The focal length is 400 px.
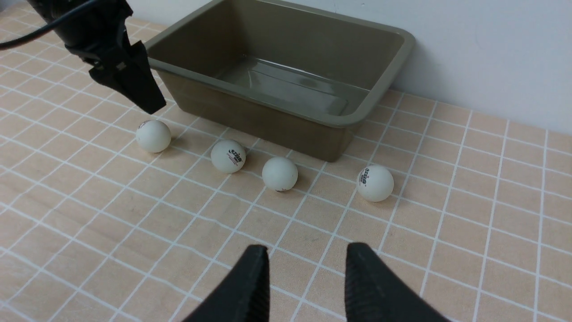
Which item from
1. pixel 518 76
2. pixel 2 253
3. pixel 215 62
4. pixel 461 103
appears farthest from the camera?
pixel 215 62

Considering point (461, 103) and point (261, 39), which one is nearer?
point (461, 103)

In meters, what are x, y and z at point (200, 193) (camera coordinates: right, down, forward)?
(-0.107, 0.029, 0.462)

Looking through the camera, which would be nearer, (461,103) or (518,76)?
(518,76)

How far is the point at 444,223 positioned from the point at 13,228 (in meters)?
0.454

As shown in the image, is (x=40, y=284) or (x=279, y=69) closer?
(x=40, y=284)

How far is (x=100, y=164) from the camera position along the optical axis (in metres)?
0.494

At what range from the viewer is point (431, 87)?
1.917 ft

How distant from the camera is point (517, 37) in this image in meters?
0.488

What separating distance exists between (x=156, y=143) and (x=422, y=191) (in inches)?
12.55

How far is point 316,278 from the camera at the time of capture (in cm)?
38.5

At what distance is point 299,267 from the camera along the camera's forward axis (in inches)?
15.52

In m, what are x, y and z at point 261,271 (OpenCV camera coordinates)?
(-0.008, 0.025, 0.099)

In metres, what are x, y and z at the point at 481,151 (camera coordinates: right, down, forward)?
(0.234, -0.021, 0.512)

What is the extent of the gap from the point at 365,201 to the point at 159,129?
0.852 feet

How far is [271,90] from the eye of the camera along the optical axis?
1.977ft

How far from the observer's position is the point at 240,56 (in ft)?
2.192

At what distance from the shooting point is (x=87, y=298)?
1.220ft

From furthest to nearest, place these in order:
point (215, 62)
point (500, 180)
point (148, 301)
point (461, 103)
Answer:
1. point (215, 62)
2. point (461, 103)
3. point (500, 180)
4. point (148, 301)

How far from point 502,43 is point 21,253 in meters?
0.587

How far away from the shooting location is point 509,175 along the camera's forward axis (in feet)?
1.581

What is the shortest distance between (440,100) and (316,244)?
1.027ft

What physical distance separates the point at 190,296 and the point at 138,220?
4.43 inches
